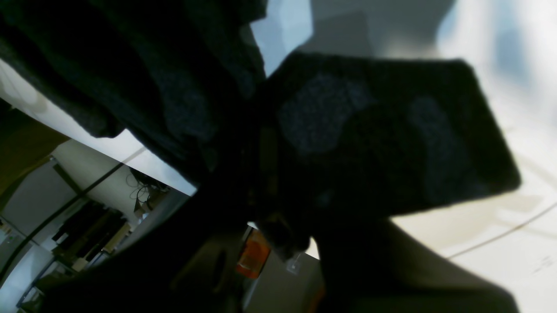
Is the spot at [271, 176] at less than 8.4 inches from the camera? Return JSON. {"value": true}
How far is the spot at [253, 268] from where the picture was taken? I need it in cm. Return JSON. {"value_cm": 166.3}
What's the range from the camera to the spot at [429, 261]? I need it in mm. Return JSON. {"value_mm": 56}
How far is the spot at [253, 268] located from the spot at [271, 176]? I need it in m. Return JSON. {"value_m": 1.761}
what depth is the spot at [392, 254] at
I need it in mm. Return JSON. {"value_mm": 58}
